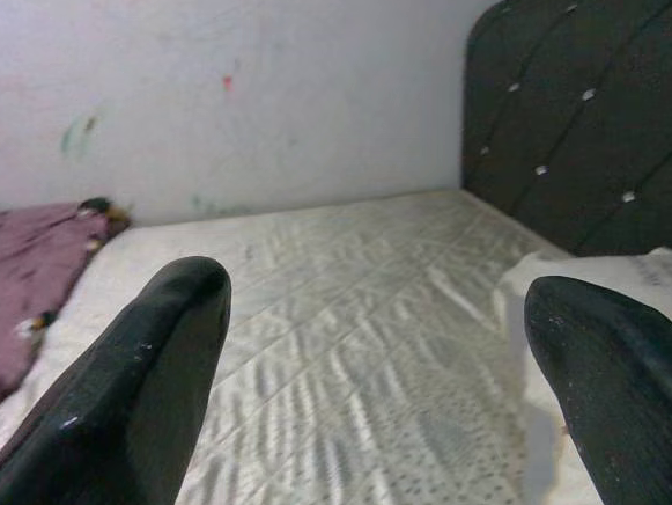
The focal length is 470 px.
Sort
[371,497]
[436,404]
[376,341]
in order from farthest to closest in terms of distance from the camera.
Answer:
[376,341] > [436,404] > [371,497]

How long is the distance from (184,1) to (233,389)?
1.031 meters

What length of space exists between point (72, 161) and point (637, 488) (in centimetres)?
151.6

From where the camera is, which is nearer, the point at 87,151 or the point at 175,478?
the point at 175,478

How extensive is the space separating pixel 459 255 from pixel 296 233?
0.446 m

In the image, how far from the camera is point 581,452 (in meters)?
0.083

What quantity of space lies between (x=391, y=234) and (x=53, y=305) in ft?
2.599

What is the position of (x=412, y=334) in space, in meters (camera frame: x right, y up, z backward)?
(0.136, -0.146, -0.837)

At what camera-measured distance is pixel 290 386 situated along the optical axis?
0.729 meters

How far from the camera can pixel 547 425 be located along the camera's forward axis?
62.9 cm

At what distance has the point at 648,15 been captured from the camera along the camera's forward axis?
31.90 inches

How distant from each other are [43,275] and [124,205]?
1.192 ft

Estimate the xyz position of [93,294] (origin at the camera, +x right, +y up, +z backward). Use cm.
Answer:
(-53.2, -9.3, -104.3)

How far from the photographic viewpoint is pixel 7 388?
75.6 centimetres

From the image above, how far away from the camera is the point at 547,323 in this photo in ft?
0.307

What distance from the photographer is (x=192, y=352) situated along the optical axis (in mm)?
82

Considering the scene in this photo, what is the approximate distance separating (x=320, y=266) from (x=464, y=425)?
0.550 m

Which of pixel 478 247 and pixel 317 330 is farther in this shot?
pixel 478 247

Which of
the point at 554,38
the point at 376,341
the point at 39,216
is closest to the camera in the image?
the point at 376,341

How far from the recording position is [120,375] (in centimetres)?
6.4

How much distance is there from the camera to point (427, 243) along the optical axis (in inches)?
46.40

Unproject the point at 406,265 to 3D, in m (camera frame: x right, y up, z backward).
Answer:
(0.162, -0.031, -1.080)

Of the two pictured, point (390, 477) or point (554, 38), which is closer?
point (390, 477)
